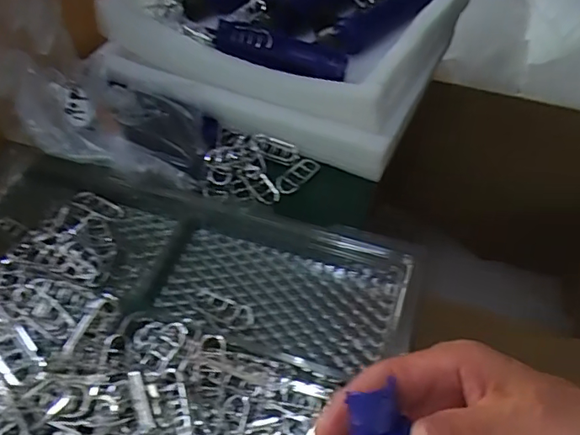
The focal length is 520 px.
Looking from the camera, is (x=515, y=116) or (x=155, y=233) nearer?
(x=155, y=233)

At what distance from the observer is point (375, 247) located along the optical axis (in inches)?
17.16

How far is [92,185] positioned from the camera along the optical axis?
1.649 feet

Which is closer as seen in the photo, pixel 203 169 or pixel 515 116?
pixel 203 169

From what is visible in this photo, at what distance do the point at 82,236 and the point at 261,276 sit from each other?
6.61 inches

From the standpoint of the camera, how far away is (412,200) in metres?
1.26

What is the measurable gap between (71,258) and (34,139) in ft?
0.40

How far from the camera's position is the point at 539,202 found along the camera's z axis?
121.1cm

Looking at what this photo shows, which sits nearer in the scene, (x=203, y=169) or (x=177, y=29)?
(x=203, y=169)

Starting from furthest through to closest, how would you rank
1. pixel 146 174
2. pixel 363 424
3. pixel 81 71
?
pixel 81 71, pixel 146 174, pixel 363 424

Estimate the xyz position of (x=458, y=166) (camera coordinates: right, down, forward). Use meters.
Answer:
(0.375, -0.114, 1.170)

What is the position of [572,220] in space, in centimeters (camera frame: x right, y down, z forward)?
(65.9, 0.6, 122.6)

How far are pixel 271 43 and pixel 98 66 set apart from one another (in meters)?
0.18

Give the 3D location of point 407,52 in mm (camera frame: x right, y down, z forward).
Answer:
(119, -167, 531)

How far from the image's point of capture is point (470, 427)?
8.93 inches

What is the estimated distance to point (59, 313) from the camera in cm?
39.4

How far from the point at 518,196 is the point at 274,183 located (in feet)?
2.86

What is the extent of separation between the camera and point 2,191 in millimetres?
527

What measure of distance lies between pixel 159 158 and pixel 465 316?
714 millimetres

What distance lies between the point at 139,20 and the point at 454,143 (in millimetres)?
733

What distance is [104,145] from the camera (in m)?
0.50

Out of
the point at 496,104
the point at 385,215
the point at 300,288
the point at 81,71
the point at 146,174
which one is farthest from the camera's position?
the point at 385,215

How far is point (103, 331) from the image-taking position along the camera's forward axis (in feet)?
1.30
